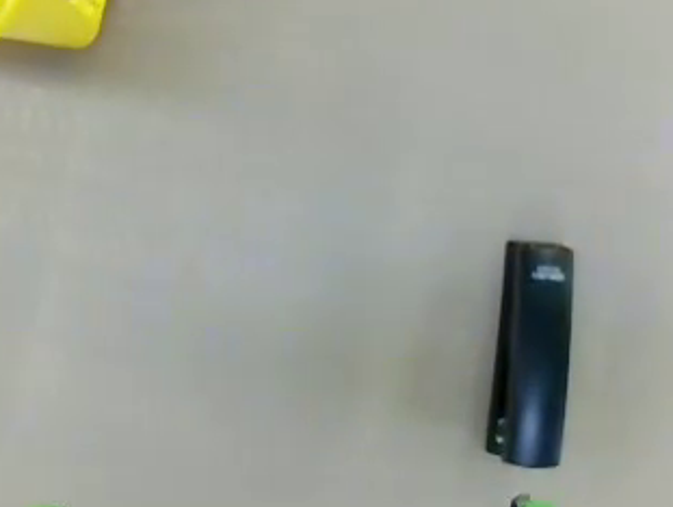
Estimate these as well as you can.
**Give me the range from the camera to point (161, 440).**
46 cm

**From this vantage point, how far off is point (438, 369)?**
43 cm

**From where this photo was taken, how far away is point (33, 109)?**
46 cm

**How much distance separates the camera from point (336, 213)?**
44 cm

